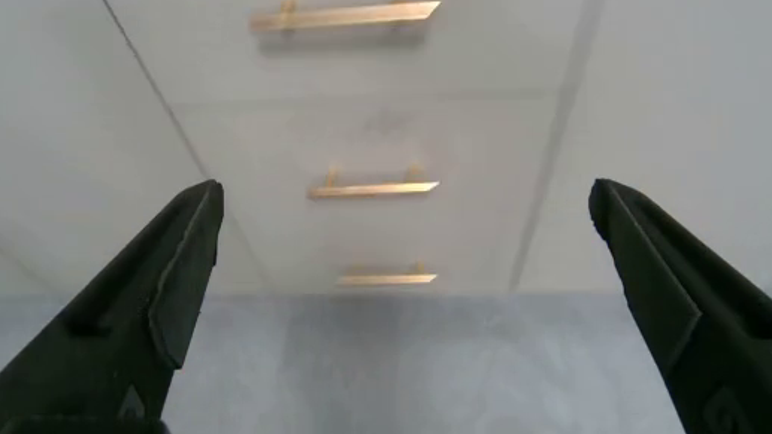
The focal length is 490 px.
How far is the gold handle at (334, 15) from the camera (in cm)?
40.9
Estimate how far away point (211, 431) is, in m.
0.85
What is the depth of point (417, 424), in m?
0.81
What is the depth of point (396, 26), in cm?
40.9
